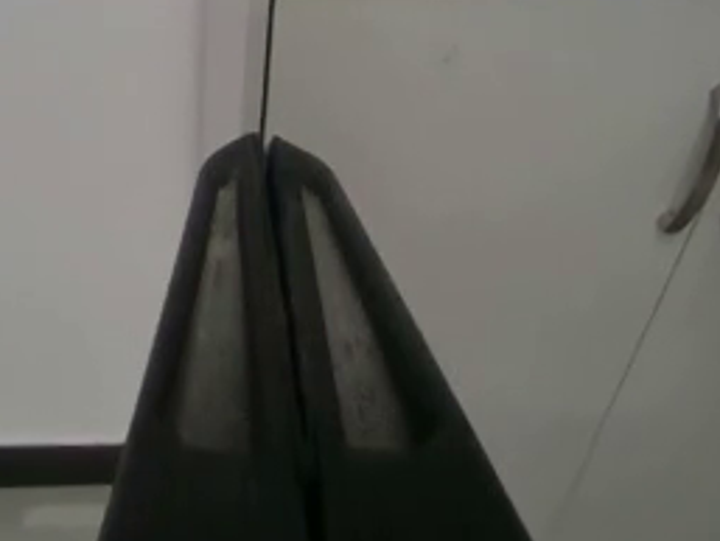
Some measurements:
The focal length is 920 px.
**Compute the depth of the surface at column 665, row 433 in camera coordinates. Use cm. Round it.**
About 57cm.

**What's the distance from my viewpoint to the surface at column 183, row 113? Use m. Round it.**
About 0.60m.

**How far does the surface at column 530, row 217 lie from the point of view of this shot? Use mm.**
About 426mm.

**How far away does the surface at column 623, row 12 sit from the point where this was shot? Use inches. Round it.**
About 14in.

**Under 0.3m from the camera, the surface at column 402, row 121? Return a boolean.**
False

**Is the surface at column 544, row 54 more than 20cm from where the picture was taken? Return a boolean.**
True

